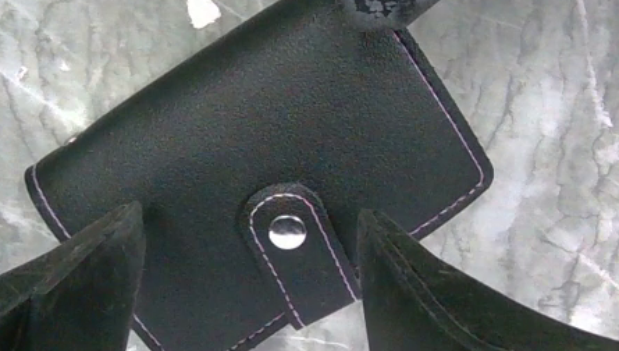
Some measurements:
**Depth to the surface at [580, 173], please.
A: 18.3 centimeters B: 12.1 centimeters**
A

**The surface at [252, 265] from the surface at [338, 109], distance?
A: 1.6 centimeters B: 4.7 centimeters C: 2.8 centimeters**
B

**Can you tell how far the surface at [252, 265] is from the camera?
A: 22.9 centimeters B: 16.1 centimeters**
B

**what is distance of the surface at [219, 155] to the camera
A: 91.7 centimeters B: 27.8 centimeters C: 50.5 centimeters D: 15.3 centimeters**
D

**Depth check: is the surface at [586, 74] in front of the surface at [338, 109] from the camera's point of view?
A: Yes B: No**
B

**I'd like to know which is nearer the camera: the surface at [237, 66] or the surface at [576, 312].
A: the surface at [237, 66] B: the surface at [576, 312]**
A

